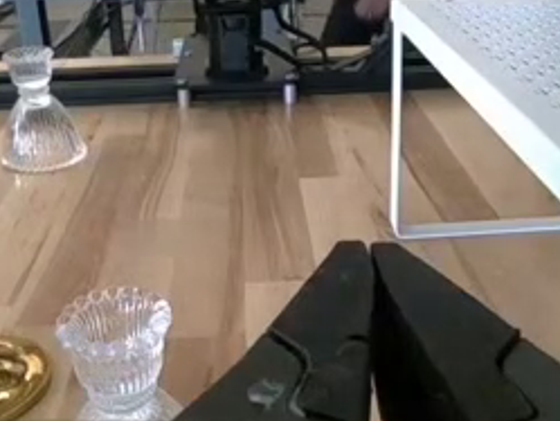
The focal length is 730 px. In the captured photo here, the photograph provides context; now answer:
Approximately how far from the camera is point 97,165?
62.4 centimetres

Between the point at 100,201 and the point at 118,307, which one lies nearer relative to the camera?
the point at 118,307

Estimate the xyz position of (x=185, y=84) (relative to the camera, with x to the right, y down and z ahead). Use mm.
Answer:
(-97, -131, 752)

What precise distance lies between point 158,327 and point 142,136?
1.453ft

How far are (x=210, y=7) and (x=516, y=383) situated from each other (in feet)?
2.30

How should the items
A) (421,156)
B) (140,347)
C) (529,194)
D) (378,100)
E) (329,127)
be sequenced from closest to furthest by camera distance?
(140,347)
(529,194)
(421,156)
(329,127)
(378,100)

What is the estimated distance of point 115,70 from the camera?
2.715ft

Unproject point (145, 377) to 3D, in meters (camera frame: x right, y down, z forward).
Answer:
(-0.047, 0.058, 0.261)

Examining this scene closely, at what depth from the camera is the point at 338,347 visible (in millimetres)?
73

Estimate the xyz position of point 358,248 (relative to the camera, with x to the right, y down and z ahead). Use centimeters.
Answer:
(1.1, 0.5, 10.4)

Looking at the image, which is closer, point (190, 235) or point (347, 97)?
point (190, 235)

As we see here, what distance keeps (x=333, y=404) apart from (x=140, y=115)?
69.7cm

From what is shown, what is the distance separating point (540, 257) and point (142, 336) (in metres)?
0.30

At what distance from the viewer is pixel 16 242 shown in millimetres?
506

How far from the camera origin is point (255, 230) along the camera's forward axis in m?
0.51

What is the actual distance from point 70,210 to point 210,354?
0.699 ft

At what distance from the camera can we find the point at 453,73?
0.31 m

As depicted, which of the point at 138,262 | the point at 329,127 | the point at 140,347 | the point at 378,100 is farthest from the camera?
the point at 378,100

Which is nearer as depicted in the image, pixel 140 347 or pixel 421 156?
pixel 140 347

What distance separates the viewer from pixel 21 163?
628mm

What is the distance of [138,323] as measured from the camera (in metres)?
0.27

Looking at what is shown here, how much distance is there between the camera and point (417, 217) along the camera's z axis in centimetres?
51.7

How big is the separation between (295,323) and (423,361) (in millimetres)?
14
